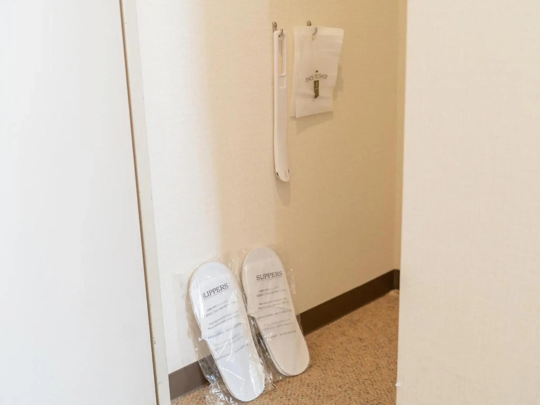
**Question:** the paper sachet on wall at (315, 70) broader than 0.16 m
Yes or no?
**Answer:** No

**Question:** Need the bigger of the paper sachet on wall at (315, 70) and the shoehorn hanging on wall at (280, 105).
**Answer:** The shoehorn hanging on wall

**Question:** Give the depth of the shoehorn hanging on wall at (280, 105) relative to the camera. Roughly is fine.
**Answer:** 1.5 m

